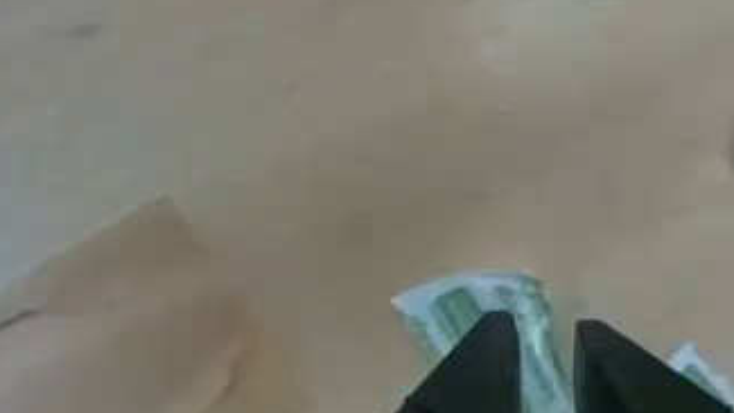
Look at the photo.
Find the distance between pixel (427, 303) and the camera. I'd estimate 12.9 cm.
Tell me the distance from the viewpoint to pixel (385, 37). Approximately 11.9 cm.
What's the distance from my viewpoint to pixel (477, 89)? Pixel (477, 89) sits about 12.1 cm away.
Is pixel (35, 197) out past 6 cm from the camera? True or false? true
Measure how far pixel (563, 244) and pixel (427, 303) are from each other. About 2.6 cm.
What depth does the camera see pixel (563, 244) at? 12.6 cm.
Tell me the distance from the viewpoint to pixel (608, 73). 11.9 cm or so.
